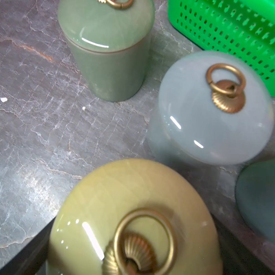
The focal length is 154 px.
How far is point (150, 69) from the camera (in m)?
0.215
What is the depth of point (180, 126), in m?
0.099
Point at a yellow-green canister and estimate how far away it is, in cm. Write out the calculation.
Pixel: (128, 202)
Endpoints: (56, 216), (211, 216)
Span in the image = 211 - 56 = 155 px
Real span ≈ 7.3 cm
Depth = focal length × real span / span in the image = 154 × 7.3 / 155 = 7.3 cm
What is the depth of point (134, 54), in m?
0.132
